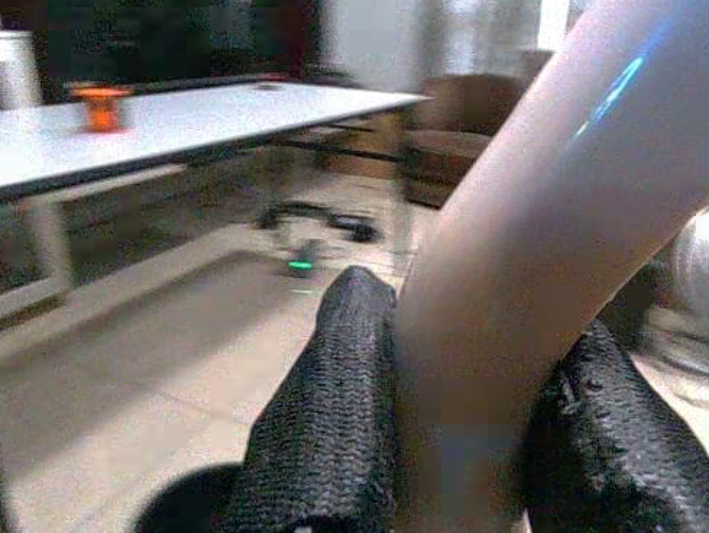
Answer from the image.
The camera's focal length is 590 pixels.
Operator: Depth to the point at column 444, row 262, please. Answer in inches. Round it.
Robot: 3
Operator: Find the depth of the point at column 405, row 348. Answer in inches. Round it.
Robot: 3
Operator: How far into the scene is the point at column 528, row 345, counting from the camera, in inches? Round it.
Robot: 3
